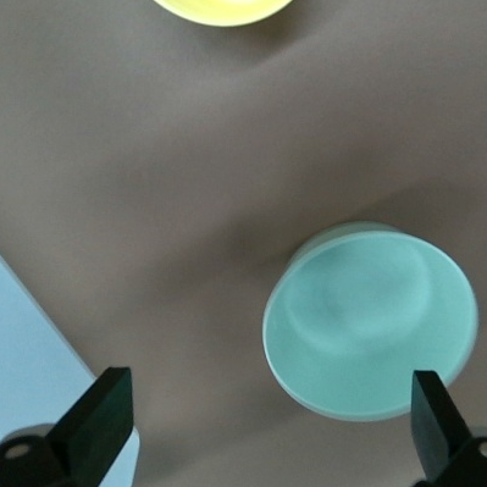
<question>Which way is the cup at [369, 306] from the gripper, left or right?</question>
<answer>right</answer>
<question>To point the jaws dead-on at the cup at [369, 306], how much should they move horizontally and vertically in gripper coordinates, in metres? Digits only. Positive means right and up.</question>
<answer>0.053, -0.023</answer>
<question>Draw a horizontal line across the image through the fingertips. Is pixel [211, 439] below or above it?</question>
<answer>below</answer>
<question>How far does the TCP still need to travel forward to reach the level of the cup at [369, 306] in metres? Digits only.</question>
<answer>0.149</answer>
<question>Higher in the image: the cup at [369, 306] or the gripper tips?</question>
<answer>the cup at [369, 306]</answer>
